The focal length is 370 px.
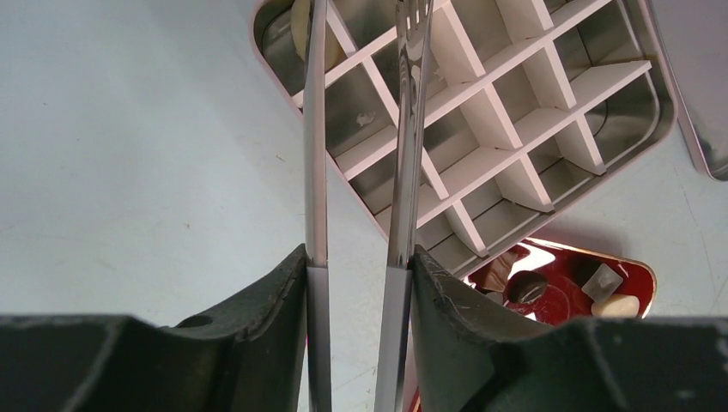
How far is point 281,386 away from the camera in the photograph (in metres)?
0.078

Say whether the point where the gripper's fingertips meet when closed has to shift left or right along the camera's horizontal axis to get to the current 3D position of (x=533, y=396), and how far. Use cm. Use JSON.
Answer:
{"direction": "right", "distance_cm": 2.2}

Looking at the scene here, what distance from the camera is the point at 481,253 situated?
22.3 cm

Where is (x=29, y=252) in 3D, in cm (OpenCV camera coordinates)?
(-21.5, 2.9, 23.3)

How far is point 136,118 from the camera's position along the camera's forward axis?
22.1 cm

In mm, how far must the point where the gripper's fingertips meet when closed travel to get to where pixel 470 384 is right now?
93

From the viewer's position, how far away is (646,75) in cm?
21.4

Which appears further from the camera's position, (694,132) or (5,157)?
(694,132)

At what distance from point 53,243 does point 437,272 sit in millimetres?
254

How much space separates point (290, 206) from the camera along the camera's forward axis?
25.1cm

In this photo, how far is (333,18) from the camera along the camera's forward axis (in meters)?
0.176

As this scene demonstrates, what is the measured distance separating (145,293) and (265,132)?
139mm

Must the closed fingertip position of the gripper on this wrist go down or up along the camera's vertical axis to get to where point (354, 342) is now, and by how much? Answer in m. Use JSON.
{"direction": "down", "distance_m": 0.089}

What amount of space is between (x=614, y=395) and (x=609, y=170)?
231 mm

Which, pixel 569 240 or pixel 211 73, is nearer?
pixel 211 73

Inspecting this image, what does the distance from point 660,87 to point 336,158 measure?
195mm

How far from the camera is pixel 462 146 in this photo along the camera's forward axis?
254mm

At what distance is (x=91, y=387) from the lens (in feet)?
0.099

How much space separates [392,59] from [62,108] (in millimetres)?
198

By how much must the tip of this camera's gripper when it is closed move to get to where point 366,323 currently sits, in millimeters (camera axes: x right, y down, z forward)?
(2, 73, 137)

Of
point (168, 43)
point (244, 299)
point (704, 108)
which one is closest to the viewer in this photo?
point (244, 299)

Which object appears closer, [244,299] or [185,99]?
[244,299]

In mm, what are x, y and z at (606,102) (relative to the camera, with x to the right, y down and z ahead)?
(170, -74, 260)

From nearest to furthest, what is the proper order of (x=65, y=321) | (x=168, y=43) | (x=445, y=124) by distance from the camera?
(x=65, y=321)
(x=168, y=43)
(x=445, y=124)

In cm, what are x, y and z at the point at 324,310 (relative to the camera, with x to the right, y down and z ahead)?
(-1.4, 3.3, 11.8)

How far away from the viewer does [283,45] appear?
0.726ft

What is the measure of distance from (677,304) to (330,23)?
1.247 feet
